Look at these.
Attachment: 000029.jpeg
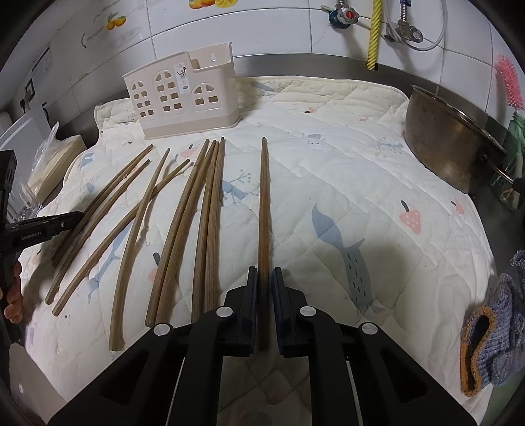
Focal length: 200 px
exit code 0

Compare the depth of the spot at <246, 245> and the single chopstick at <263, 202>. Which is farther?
The single chopstick at <263, 202>.

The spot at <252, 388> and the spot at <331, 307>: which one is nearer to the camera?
The spot at <252, 388>.

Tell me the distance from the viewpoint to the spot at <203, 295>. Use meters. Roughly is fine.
~0.12 m.

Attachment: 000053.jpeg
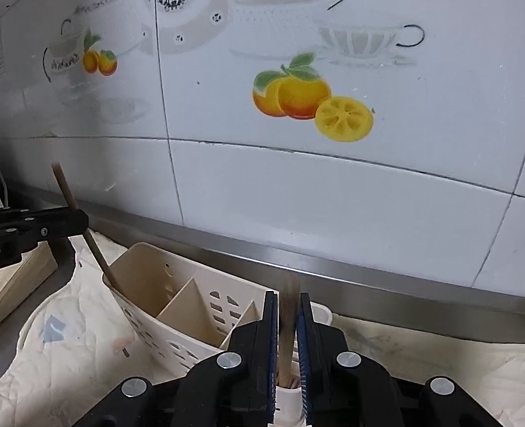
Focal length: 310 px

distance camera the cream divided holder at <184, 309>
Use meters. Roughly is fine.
~0.26 m.

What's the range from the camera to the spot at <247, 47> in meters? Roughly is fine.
~0.22 m.

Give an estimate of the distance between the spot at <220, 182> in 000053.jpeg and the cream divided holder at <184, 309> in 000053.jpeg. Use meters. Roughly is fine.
~0.13 m.

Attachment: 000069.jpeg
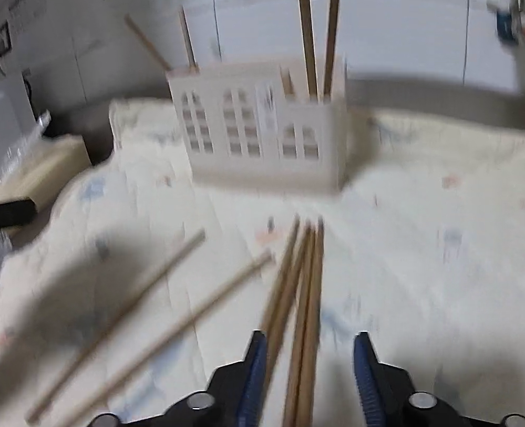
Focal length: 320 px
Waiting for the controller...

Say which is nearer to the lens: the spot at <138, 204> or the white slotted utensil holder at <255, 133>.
The white slotted utensil holder at <255, 133>.

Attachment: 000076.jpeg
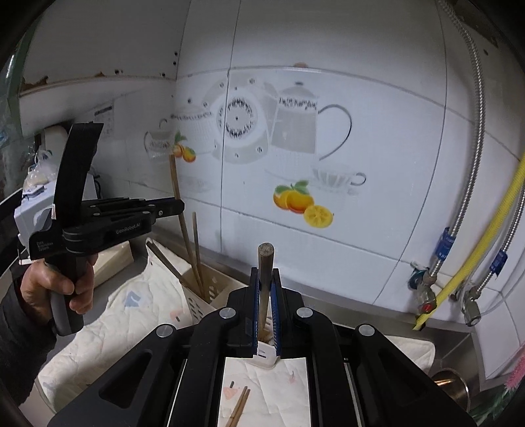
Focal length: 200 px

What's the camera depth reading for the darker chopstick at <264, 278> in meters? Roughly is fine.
~0.11 m.

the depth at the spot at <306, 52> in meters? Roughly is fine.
~0.20 m.

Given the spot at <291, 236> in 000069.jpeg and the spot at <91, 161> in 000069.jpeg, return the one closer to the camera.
The spot at <291, 236> in 000069.jpeg.

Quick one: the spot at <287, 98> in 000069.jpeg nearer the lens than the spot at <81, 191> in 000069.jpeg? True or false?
True.

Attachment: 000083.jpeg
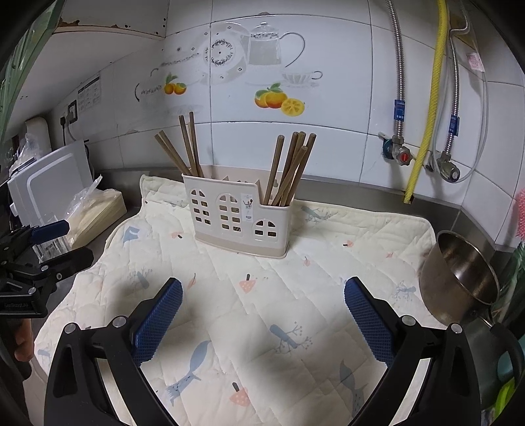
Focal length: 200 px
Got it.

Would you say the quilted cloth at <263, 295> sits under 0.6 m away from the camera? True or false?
True.

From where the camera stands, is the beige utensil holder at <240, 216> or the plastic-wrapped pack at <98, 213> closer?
The beige utensil holder.

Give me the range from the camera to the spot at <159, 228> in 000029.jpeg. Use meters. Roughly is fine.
~0.16 m.

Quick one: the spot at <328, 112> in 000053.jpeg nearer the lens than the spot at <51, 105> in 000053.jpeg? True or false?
True.

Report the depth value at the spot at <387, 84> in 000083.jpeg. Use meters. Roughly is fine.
~0.26 m.

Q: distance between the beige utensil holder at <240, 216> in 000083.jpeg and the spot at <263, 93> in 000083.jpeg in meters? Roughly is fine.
~0.25 m.

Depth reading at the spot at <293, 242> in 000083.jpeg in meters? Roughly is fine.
~0.40 m.

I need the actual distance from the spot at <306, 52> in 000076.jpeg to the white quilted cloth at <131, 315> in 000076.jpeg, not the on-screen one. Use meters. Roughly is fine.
~0.59 m.

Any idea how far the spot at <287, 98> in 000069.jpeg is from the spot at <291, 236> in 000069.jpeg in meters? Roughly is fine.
~0.13 m.

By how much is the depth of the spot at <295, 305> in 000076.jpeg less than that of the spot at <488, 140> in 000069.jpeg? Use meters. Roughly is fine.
0.23 m.

